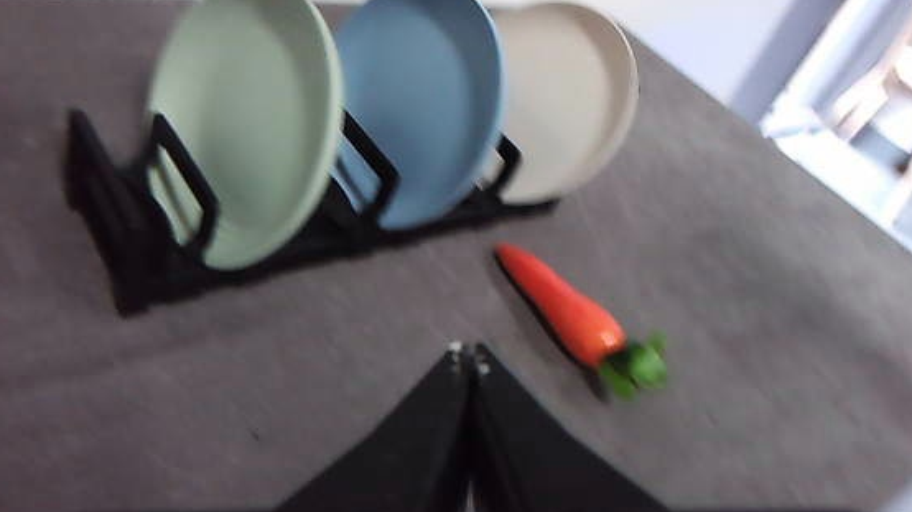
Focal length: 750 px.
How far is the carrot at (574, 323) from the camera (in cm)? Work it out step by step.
Actual size ≈ 14.1 cm
Opposite edges: (516, 287), (663, 380)
Size in pixels = √((663 − 516)² + (380 − 287)²) = 174 px
Distance from the camera = focal length × actual size ÷ size in pixels = 750 × 14.1 ÷ 174 = 60.8 cm
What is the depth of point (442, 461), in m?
0.095
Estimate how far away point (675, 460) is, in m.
0.543
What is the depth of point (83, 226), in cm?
51.9
